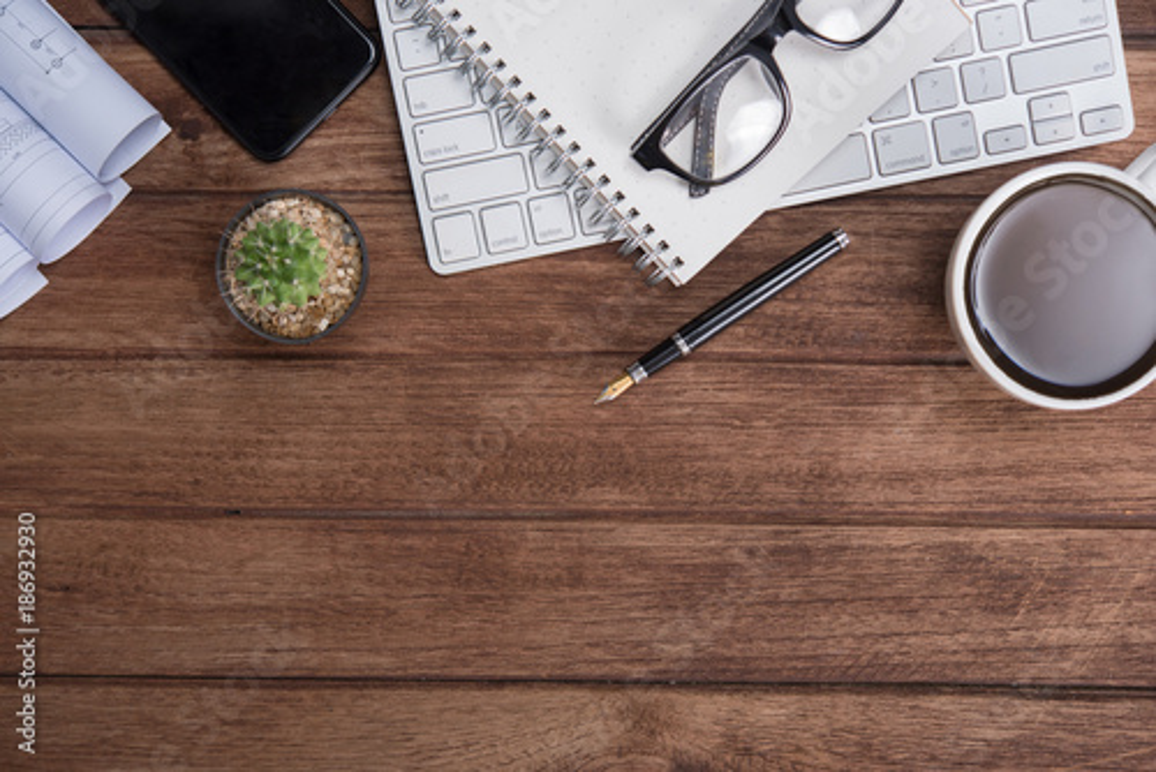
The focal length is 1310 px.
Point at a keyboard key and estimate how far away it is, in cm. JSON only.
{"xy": [1062, 65], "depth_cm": 51.6}
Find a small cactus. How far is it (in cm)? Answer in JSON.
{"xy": [280, 264], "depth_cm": 48.2}
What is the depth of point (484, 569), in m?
0.54
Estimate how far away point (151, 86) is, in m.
0.53
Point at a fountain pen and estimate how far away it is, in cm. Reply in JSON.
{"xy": [727, 313], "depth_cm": 52.4}
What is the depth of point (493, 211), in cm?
52.4
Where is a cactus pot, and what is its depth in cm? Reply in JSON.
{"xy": [324, 278], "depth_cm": 51.4}
